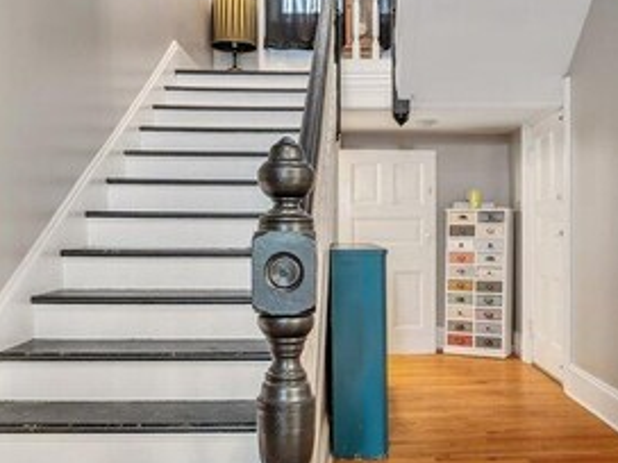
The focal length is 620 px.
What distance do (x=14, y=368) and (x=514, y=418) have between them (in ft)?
7.34

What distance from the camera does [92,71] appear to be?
2.77m

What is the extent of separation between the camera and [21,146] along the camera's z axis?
85.3 inches

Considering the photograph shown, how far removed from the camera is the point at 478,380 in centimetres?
392

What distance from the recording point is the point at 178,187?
286cm

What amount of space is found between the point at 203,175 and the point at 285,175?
77.7 inches

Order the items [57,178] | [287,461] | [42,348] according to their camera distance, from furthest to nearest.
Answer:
[57,178] → [42,348] → [287,461]

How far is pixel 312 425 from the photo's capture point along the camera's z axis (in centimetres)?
120

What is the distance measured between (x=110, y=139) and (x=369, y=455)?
183 cm

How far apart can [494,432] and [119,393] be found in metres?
1.73

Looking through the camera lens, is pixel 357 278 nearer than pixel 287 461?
No

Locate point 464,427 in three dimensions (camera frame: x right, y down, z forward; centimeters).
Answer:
(74, 92, 294)

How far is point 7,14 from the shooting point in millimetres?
2044

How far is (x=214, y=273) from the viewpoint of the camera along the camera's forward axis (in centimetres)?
235

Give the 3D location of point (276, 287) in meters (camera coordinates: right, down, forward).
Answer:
(-0.05, 0.10, 1.14)

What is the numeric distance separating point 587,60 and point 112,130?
244cm

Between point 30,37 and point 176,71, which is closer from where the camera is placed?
point 30,37

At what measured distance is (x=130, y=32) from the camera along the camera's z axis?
129 inches

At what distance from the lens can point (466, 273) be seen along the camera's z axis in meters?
4.67

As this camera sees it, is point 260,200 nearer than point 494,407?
Yes

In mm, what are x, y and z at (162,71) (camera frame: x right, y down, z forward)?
(-880, -989, 3836)

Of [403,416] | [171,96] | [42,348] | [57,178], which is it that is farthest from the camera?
[171,96]

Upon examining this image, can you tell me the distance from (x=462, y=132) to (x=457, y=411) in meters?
2.40
